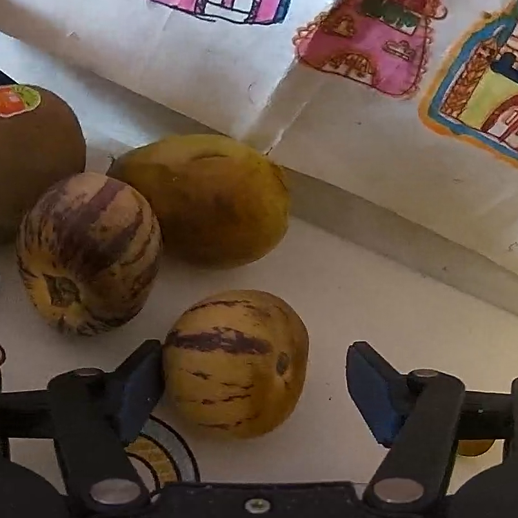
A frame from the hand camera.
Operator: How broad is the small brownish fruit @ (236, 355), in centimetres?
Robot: Looks like 4.1 cm.
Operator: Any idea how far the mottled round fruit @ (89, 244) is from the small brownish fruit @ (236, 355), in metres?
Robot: 0.052 m or so.
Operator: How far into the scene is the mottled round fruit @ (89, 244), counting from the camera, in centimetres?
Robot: Roughly 13.1 cm from the viewpoint.
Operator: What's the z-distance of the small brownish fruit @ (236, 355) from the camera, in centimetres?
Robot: Depth: 12.8 cm.
